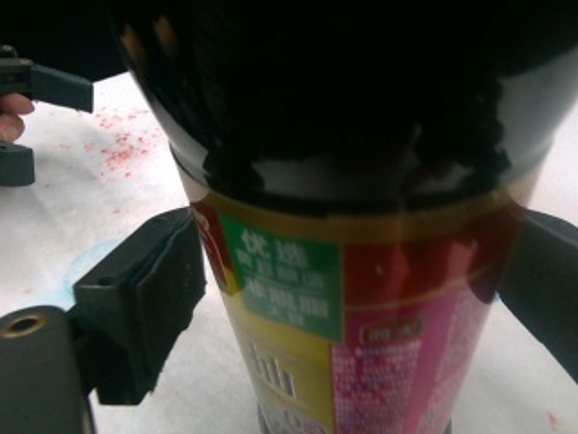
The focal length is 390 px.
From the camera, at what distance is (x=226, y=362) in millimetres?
176

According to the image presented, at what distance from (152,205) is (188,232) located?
0.643 ft

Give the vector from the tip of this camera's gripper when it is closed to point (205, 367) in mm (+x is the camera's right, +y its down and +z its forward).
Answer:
(-54, 60, 63)

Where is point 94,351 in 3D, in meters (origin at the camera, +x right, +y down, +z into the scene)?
(-0.032, 0.022, 0.067)

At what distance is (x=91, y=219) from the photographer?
0.881 ft

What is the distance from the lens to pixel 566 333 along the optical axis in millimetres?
70

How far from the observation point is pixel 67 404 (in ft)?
0.165

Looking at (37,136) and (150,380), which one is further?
(37,136)

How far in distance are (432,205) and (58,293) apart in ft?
0.737

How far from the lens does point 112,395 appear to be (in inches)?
2.80

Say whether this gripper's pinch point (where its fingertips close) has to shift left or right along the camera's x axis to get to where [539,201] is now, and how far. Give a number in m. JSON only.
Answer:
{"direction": "right", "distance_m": 0.140}

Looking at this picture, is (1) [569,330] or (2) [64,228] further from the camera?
(2) [64,228]

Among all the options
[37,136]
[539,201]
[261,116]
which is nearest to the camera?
[261,116]

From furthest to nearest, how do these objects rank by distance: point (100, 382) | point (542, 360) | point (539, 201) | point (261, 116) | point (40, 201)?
point (40, 201)
point (539, 201)
point (542, 360)
point (100, 382)
point (261, 116)

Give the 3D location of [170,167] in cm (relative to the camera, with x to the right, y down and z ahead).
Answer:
(-9.0, -3.8, 30.9)

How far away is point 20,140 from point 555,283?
42.3cm

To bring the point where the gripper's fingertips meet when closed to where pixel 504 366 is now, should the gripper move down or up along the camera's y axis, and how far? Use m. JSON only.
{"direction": "down", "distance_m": 0.056}

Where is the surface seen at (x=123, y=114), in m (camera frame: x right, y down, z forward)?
(-0.159, -0.099, 0.392)

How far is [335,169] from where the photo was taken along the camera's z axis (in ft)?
0.148

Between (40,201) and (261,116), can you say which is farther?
(40,201)

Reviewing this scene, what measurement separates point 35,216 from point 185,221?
0.774 ft

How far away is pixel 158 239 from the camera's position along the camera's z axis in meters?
0.082

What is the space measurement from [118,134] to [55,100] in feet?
0.301

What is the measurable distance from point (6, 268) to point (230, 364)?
155mm

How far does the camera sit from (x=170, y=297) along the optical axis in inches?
3.14

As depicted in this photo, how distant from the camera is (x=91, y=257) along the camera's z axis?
0.784 ft

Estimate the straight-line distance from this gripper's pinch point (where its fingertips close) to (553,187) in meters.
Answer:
0.208
